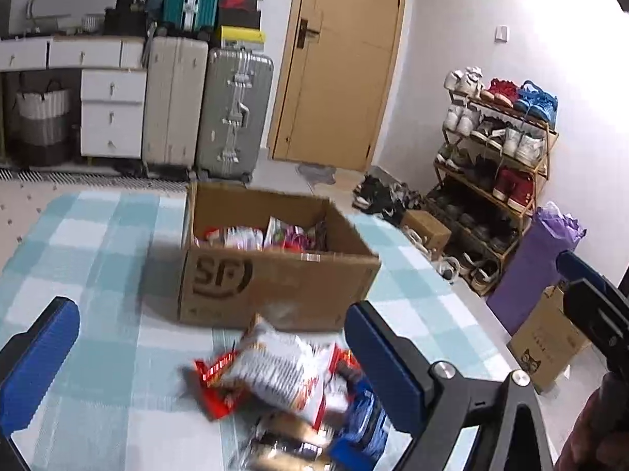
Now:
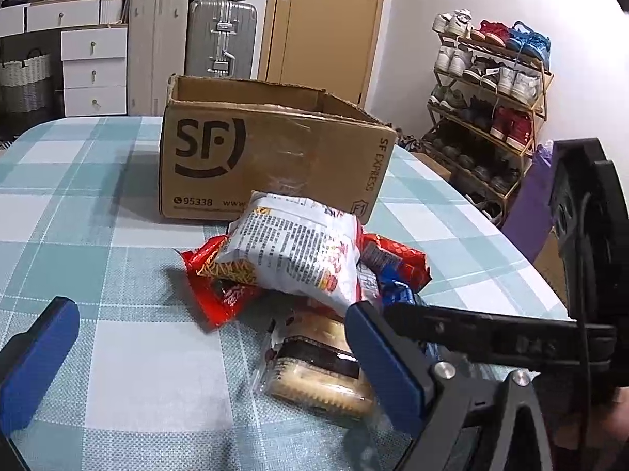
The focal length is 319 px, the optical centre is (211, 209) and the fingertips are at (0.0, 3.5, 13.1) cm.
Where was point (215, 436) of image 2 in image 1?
out of view
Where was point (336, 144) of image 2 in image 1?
[327, 277]
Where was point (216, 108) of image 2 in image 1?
[230, 249]
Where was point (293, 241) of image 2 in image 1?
[278, 373]
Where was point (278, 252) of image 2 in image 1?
[266, 380]
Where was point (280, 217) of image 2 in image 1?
[272, 353]
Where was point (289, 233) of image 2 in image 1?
[277, 367]
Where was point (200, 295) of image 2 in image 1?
[207, 394]
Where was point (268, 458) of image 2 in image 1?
out of view
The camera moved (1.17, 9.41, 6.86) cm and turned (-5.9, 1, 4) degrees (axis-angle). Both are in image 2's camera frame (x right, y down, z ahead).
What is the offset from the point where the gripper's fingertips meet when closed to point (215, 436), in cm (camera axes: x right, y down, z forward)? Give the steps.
Same point in image 1: out of view, so can't triangulate
Depth by eye ≈ 14.6 cm
Right of the camera ≈ 0.2 cm
Down from the camera ≈ 12.8 cm
Offset = (right, down, depth) - fingertips = (0.2, 12.8, 14.6) - (0.0, 3.5, 13.1) = (0.2, 9.3, 1.5) cm
Between the fingers? no
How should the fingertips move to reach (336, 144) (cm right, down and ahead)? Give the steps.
Same point in image 1: (327, 277)
Lens distortion: too large to triangulate
Depth by eye ≈ 28.0 cm
Right of the camera ≈ 11.9 cm
Down from the camera ≈ -6.1 cm
Offset = (right, down, depth) - fingertips = (11.9, -6.1, 28.0) - (0.0, 3.5, 13.1) = (11.9, -9.6, 14.9) cm
Between the fingers? no
